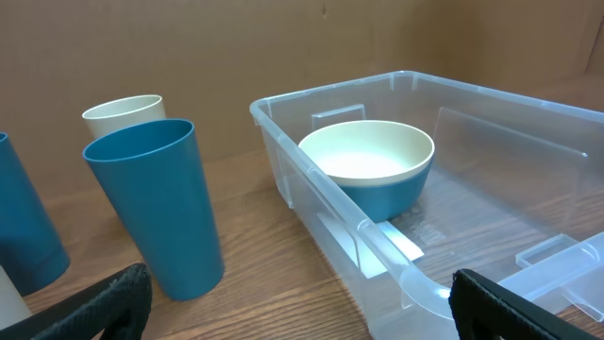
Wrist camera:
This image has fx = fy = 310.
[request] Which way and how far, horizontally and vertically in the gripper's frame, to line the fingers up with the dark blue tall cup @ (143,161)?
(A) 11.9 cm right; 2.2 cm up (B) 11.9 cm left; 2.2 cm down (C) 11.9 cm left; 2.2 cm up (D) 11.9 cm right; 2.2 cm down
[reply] (B)
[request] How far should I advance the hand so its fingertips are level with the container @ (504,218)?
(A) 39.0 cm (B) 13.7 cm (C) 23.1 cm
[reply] (C)
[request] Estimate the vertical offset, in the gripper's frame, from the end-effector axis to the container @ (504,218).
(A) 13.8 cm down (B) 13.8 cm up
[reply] (A)
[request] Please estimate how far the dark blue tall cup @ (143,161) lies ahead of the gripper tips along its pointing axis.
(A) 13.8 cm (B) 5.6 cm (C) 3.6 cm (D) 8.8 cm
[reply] (A)
